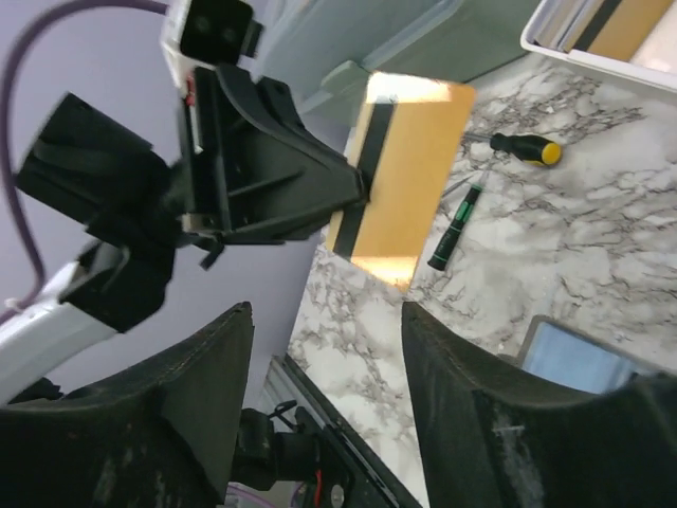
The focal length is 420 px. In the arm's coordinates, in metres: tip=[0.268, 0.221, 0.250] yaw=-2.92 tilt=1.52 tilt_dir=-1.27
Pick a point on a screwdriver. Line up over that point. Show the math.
Screwdriver: pixel (445, 248)
Spot straight below the gripper: (667, 399)
Offset right in the image ≈ -0.137 m
Offset up in the image ≈ 0.194 m
Image right, in the arm's axes = (cos(yaw), sin(yaw)) = (cos(-2.92), sin(-2.92)) = (-0.976, -0.220)
Image up, in the arm's axes = (-sin(yaw), cos(yaw)) = (0.220, -0.976)
Move = offset right * image right + offset up * image up = -0.137 * (-0.976, -0.220) + 0.194 * (0.220, -0.976) = (0.176, -0.159) m
Target = tip + move = (0.268, 0.221) + (0.176, -0.159) = (0.444, 0.062) m
Distance to move = sqrt(0.176^2 + (-0.159)^2) = 0.237 m
Already lined up (within 0.02 m)? 0.237 >= 0.02, so no
